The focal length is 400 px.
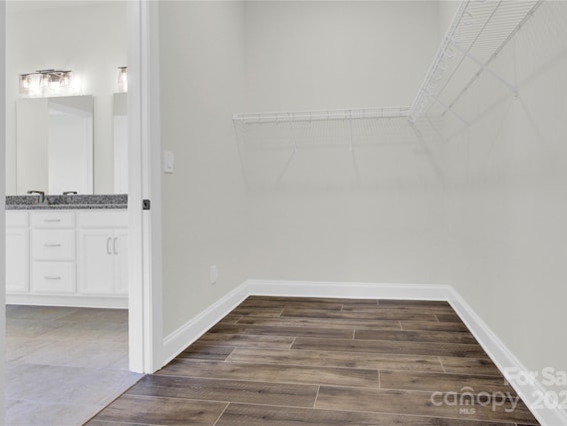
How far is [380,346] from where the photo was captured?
2.28 metres

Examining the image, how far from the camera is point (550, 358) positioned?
4.71 ft

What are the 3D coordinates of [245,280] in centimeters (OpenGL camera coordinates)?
(-33, -59, -353)

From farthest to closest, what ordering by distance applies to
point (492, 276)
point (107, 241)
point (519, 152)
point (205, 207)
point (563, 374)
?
point (107, 241)
point (205, 207)
point (492, 276)
point (519, 152)
point (563, 374)

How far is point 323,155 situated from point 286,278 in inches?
44.4

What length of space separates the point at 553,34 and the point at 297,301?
8.25ft

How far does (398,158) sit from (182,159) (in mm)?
1866

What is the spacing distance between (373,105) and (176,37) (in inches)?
70.5

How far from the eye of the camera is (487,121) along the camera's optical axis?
7.04ft

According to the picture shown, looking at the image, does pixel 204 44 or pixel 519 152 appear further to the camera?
pixel 204 44

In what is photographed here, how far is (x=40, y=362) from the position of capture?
2.17 meters

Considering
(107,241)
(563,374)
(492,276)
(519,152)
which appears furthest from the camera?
(107,241)

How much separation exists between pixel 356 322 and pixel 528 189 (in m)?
1.48

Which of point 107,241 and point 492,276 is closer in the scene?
point 492,276

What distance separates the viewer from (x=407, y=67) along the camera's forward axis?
336 cm

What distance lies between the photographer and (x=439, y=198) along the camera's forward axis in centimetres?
330

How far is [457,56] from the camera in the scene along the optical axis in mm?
2651

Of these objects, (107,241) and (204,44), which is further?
(107,241)

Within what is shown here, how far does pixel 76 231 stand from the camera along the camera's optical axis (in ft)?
10.8

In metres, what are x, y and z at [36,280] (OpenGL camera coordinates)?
(-2.05, -0.56, -3.37)

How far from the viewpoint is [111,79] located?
388cm

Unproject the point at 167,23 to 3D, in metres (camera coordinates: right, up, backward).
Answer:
(-0.61, 1.00, -2.14)

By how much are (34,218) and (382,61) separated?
318cm
